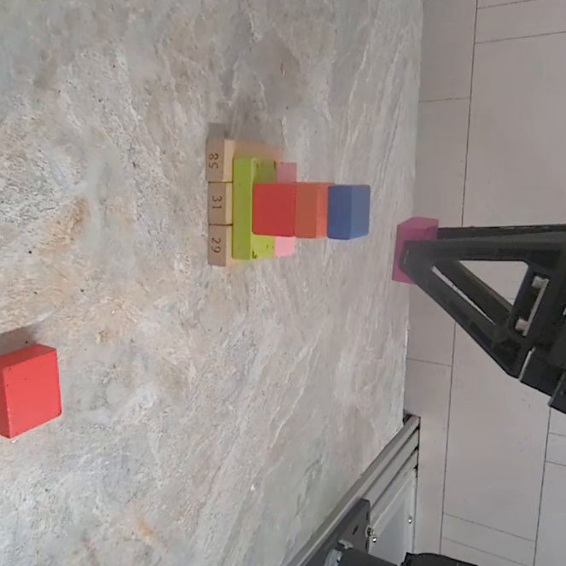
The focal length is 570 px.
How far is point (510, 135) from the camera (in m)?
0.713
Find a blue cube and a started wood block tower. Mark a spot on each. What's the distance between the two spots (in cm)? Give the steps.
Blue cube: at (351, 198), depth ≈ 33.8 cm
Started wood block tower: at (265, 208), depth ≈ 35.6 cm
Difference in the image plane ≈ 4.9 cm
Depth difference = 35.6 - 33.8 = 1.8 cm
Distance = sqrt(difference in the image plane^2 + depth difference^2) = sqrt(4.9^2 + 1.8^2) = 5.2 cm
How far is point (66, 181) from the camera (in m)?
0.276
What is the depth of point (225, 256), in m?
0.370
